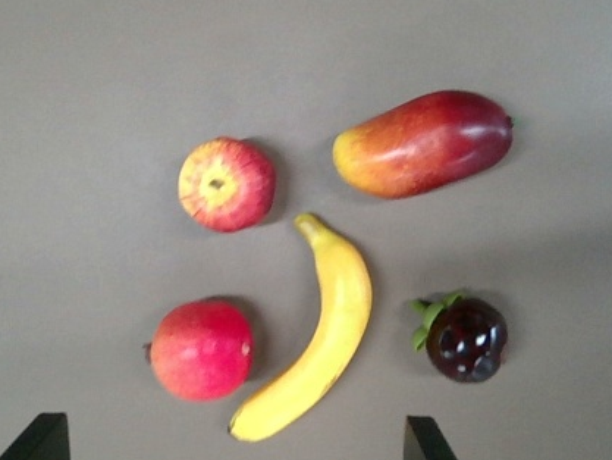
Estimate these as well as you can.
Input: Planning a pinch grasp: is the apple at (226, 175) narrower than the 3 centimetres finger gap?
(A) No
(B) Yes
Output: A
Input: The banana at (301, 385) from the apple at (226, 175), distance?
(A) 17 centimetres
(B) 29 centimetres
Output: A
